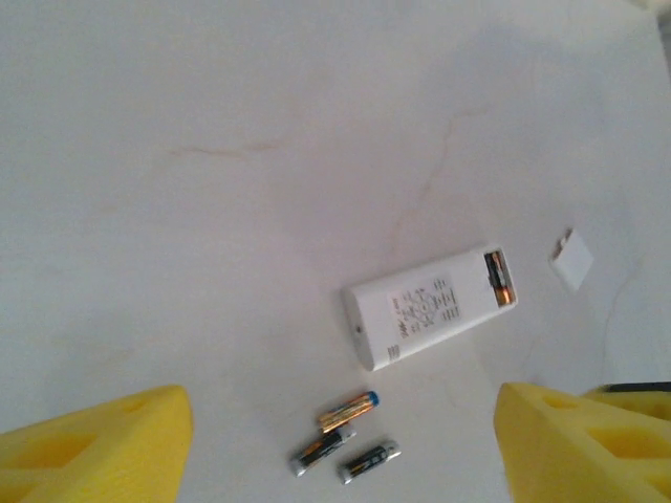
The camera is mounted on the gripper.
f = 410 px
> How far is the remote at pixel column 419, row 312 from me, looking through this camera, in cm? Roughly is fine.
28cm
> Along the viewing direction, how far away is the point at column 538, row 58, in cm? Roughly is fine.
44cm
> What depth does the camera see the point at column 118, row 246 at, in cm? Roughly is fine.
21cm
